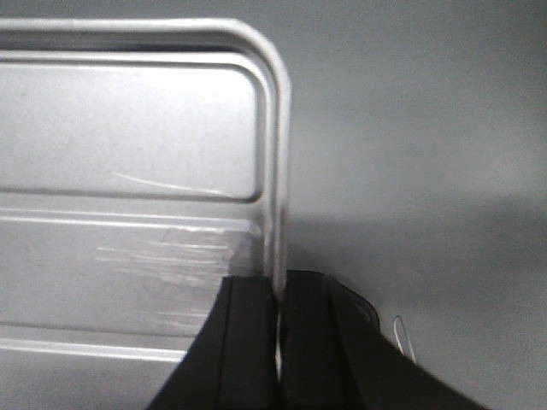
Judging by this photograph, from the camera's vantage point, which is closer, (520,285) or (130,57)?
(130,57)

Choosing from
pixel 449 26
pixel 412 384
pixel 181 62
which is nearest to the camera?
pixel 412 384

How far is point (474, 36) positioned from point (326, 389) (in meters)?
1.06

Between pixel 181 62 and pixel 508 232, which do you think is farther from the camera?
pixel 508 232

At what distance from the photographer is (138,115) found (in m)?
0.13

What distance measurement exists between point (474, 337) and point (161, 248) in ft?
3.37

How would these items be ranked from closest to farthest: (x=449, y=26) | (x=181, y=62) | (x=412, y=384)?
(x=412, y=384)
(x=181, y=62)
(x=449, y=26)

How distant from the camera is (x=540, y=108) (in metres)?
0.98

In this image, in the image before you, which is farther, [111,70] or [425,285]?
[425,285]

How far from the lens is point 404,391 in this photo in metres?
0.06

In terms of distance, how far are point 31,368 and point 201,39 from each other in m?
0.12

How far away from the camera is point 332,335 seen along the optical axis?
86 millimetres

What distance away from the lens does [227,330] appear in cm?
8.5

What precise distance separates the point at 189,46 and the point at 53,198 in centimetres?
6.5

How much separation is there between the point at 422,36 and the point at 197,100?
97.1 cm

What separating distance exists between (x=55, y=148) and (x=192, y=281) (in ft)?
0.19

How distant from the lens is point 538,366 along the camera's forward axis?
966 millimetres

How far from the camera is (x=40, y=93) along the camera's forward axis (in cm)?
12.8

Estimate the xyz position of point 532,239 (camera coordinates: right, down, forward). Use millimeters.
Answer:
(599, 114, 980)

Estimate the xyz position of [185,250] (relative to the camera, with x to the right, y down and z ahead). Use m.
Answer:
(-0.027, 0.019, 0.131)

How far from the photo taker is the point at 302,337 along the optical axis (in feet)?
0.28

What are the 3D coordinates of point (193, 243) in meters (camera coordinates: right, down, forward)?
(-0.024, 0.017, 0.130)

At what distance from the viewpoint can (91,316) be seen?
14.1cm
